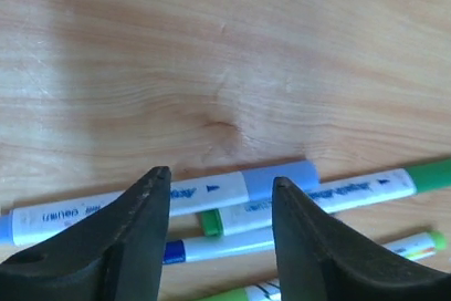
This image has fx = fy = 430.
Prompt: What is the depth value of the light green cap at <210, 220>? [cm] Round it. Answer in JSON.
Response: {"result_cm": 17}

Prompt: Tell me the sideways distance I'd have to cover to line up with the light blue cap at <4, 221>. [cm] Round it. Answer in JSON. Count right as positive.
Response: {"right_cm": -8}

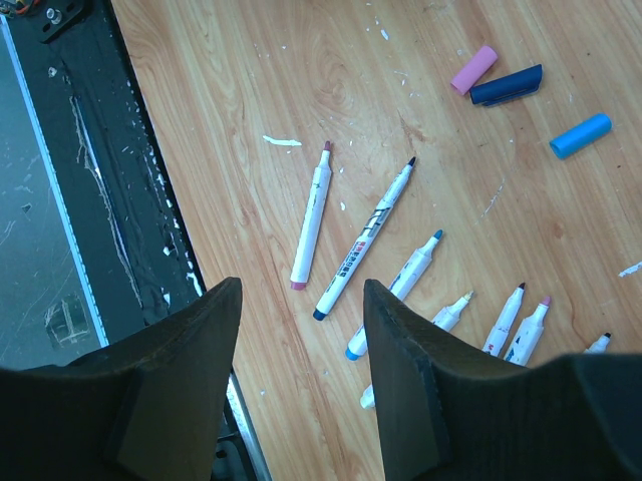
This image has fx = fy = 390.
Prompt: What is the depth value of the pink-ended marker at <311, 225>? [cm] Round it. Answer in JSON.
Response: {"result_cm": 29}

